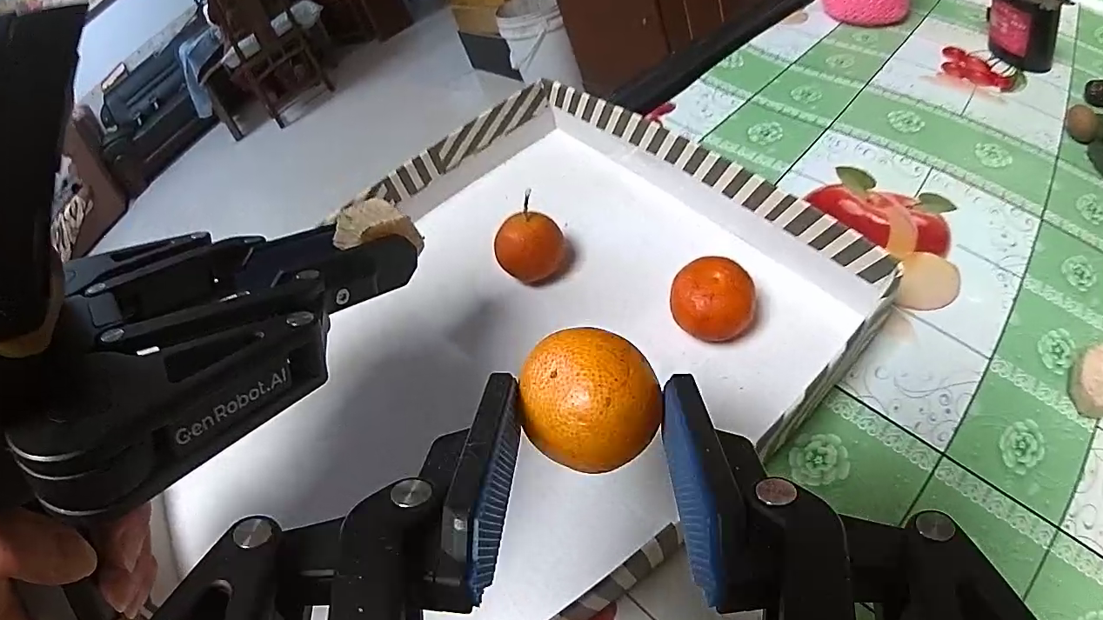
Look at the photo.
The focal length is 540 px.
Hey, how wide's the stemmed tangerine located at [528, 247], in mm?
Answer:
31 millimetres
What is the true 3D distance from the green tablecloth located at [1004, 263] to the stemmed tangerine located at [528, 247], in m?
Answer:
0.219 metres
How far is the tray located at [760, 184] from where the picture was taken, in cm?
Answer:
21.0 centimetres
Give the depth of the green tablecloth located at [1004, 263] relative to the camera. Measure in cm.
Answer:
18.8 centimetres
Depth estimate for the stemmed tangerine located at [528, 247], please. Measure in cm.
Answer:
23.1 centimetres
